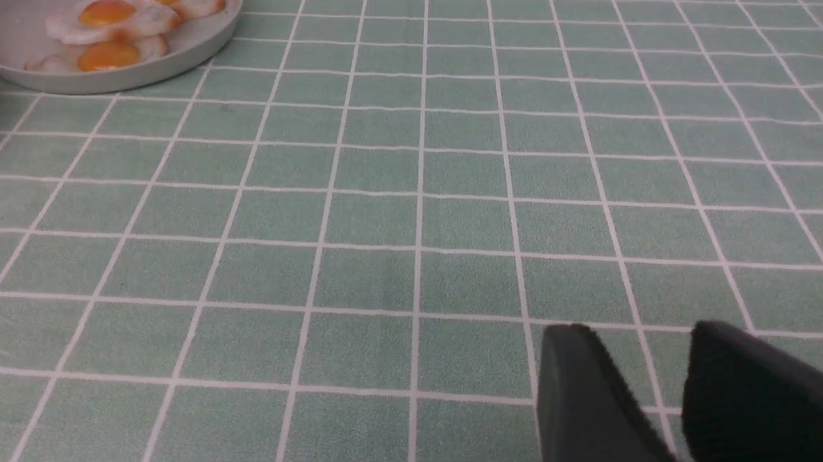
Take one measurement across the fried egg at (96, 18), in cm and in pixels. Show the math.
Real size ≈ 9.2 cm
Edge pixels: (45, 22), (177, 13)
Apparent size = sqrt((177 - 45)^2 + (22 - 13)^2) = 132 px
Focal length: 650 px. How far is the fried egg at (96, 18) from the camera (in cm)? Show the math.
Depth = focal length * real size / apparent size = 650 * 9.2 / 132 = 45.3 cm
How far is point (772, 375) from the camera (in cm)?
9.1
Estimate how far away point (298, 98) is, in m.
0.41
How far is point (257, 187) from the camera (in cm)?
34.9
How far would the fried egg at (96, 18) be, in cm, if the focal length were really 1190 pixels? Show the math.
Depth = focal length * real size / apparent size = 1190 * 9.2 / 132 = 82.9 cm
